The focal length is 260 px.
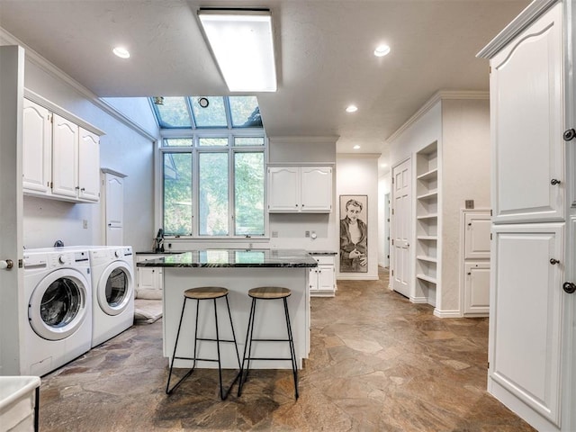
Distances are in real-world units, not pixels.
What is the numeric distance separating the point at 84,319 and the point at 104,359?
1.36 feet

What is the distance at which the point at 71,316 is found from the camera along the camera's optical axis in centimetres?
234

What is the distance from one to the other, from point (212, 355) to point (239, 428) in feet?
2.48

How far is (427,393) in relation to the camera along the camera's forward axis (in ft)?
6.05

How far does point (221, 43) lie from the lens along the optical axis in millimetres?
2266

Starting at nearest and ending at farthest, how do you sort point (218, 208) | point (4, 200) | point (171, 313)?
point (4, 200), point (171, 313), point (218, 208)

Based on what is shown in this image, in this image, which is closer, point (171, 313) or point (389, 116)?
point (171, 313)

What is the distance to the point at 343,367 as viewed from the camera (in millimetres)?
2186

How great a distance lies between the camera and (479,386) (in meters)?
1.92

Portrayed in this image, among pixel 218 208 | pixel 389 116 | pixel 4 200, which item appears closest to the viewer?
pixel 4 200

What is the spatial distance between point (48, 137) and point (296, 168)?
10.8 feet

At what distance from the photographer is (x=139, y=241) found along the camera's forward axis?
4.73 metres

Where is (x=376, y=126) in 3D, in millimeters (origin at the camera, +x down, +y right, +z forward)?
(-1552, 1536, 4469)

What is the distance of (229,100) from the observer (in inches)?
202

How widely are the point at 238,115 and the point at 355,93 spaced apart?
2.81 m

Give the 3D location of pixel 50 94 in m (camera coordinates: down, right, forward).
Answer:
(-1.32, -2.58, 2.80)

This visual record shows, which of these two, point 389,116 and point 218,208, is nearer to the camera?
point 389,116

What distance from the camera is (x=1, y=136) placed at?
58.0 inches

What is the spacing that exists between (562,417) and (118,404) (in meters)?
2.59

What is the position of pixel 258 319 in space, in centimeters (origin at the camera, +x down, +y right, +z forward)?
(87, -25, 217)

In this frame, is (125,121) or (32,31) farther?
(125,121)

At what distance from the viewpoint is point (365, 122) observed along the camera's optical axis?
4.31 meters

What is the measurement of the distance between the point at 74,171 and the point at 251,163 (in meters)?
3.17
